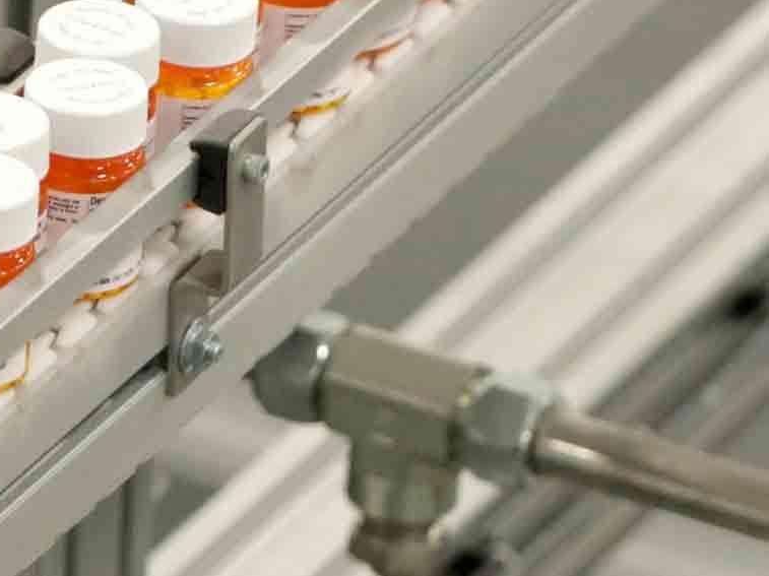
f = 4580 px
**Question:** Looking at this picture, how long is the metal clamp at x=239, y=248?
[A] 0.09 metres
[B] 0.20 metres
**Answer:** [A]

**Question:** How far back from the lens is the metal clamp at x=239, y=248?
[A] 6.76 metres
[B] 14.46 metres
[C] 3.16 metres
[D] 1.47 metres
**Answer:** [D]

